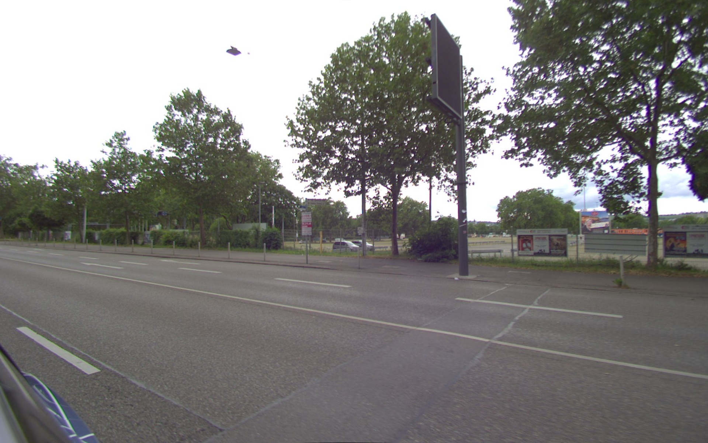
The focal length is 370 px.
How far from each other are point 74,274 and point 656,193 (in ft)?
68.5

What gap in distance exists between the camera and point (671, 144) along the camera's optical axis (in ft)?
47.7

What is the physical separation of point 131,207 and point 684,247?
131 feet

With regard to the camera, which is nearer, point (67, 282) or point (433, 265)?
point (67, 282)

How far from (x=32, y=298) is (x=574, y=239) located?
1786cm

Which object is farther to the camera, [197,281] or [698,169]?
[698,169]

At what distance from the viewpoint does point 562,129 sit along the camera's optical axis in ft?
44.4

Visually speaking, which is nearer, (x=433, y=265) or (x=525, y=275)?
(x=525, y=275)

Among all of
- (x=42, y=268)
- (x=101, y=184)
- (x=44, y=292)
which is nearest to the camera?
(x=44, y=292)

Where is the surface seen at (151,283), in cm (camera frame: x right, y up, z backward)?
(-565, -177, -1052)

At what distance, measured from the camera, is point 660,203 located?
13216 millimetres

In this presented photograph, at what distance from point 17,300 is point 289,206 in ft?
147

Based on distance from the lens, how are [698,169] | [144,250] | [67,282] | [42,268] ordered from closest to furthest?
[67,282] → [698,169] → [42,268] → [144,250]

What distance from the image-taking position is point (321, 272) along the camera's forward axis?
14.6m

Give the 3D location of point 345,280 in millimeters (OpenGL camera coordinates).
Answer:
(-97, -1851, -11705)

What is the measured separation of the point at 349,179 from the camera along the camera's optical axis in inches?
739

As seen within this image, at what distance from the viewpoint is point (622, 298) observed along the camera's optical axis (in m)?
8.36

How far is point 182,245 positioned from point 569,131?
30432mm

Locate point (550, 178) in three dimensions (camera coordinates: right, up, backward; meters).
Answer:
(8.36, 1.67, -15.22)

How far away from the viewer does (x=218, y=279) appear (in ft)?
38.4

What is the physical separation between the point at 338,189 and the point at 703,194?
14.3 m

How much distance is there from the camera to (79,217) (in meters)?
43.9

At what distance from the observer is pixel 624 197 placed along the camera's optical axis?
14.3 metres
